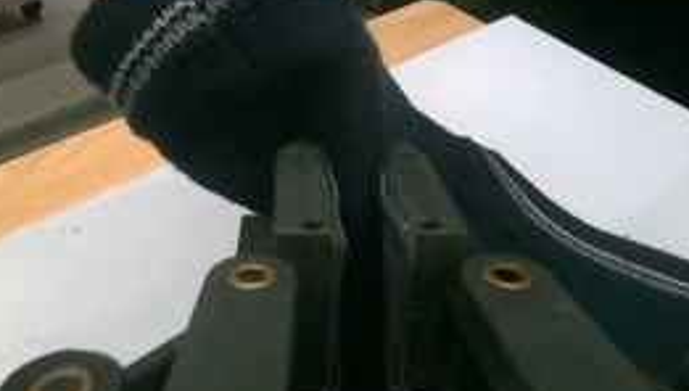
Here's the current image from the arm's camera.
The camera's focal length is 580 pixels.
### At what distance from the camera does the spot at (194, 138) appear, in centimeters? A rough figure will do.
10 centimeters

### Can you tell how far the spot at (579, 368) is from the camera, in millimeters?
57 millimeters

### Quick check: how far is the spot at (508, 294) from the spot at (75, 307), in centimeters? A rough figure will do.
31 centimeters

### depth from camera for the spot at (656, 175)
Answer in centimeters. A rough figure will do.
43 centimeters

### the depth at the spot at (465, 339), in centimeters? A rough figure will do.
7 centimeters

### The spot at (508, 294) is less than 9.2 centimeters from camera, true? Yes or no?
yes

